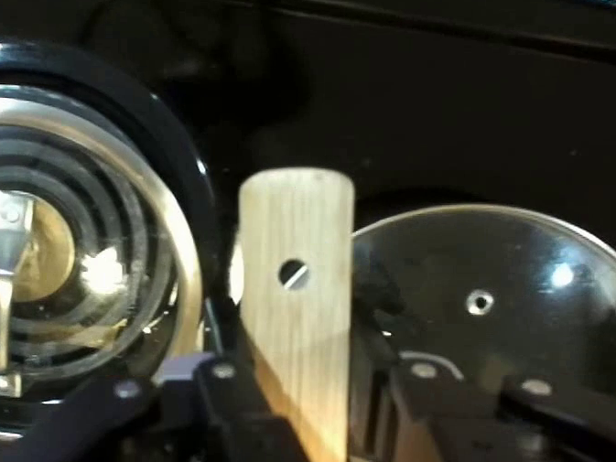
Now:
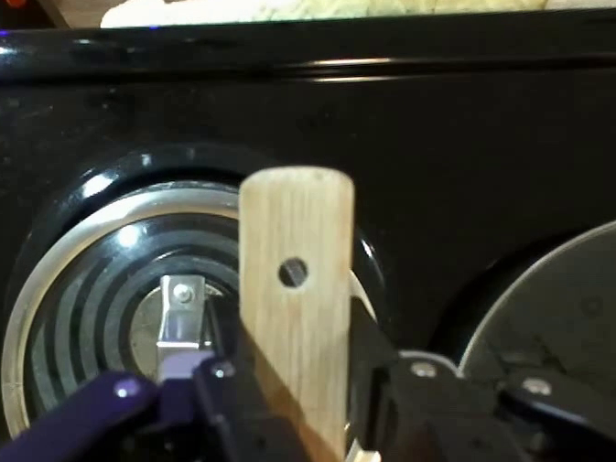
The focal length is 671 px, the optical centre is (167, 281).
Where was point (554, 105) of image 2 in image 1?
[417, 67]
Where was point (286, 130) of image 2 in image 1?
[147, 44]
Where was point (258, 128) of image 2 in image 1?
[118, 37]
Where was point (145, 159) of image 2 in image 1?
out of view
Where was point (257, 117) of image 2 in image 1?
[119, 24]
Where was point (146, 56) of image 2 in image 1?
out of view
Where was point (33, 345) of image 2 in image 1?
out of view
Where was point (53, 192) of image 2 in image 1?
out of view
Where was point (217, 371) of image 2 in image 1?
on the gripper
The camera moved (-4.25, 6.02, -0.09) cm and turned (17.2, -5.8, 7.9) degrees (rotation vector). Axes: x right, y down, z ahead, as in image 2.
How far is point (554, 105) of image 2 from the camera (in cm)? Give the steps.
Same point in image 1: (417, 67)
Lens distortion: small
Corrected for the turn = (417, 67) rotated by (-17.2, 5.8, -7.9) degrees = (463, 235)
Shift in y = 235 - 105 = 130 px
Pixels from centre = 235 - 281 = -46 px
Depth = (focal length × move down - pixels from centre × move ahead) / shift = (671 × 6.02 - (-46) × (-0.09)) / 130 = (4039.42 - 4.14) / 130 = 4035.28 / 130 = 31.0 cm
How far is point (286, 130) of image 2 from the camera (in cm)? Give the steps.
Same point in image 1: (147, 44)
Lens distortion: small
Corrected for the turn = (147, 44) rotated by (-17.2, 5.8, -7.9) degrees = (197, 254)
Shift in y = 254 - 130 = 124 px
Pixels from centre = 254 - 281 = -27 px
Depth = (focal length × move down - pixels from centre × move ahead) / shift = (671 × 6.02 - (-27) × (-0.09)) / 124 = (4039.42 - 2.43) / 124 = 4036.99 / 124 = 32.6 cm
